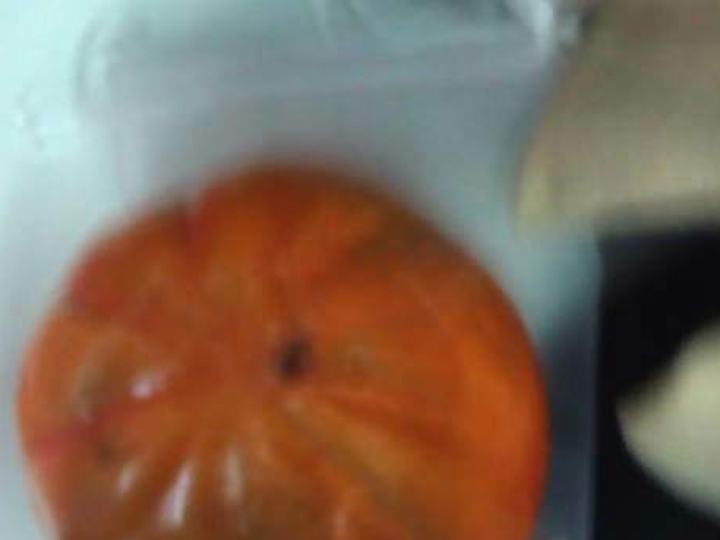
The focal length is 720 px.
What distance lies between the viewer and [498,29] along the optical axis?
0.486ft

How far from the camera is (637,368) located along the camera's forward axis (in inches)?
5.63

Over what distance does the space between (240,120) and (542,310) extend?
0.07 m

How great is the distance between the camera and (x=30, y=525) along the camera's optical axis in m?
0.16

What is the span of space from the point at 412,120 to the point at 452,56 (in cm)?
1.5

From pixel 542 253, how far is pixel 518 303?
0.01 m

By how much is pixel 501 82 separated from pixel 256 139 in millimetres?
52

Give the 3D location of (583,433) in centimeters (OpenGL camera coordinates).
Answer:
(4.4, -3.2, -14.4)

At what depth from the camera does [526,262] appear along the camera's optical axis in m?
0.15

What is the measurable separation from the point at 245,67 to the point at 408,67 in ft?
0.12

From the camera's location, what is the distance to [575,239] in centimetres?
14.6

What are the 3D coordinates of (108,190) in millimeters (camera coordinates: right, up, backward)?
(-57, 18, -160)

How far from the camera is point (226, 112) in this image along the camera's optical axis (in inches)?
6.13

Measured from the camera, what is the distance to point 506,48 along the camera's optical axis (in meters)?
0.15

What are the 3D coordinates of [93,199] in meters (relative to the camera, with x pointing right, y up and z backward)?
(-0.060, 0.016, -0.160)

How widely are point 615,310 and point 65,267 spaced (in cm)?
11.8

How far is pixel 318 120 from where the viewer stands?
15.3cm

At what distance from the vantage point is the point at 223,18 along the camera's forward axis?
0.16 m
